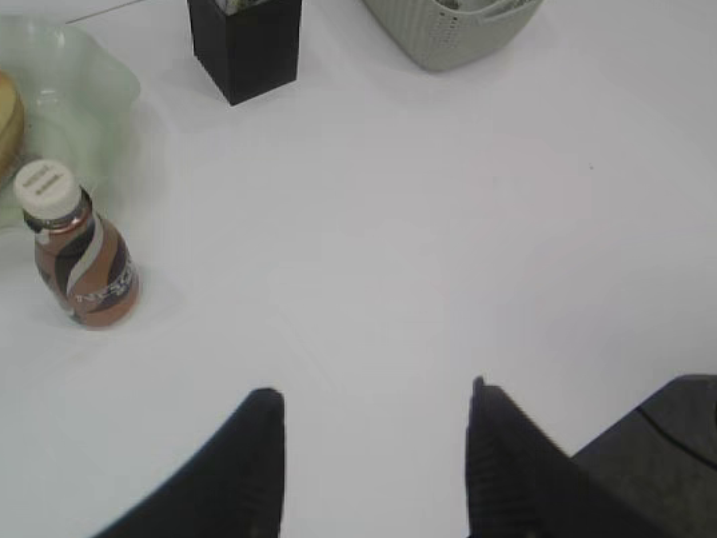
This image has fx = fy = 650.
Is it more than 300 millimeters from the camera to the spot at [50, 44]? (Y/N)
Y.
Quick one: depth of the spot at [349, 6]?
688 millimeters.
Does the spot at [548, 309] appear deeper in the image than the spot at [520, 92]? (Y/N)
N.
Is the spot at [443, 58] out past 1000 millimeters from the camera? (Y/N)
N.
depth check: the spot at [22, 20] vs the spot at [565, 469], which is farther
The spot at [22, 20].
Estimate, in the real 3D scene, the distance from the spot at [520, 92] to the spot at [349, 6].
200 millimeters.
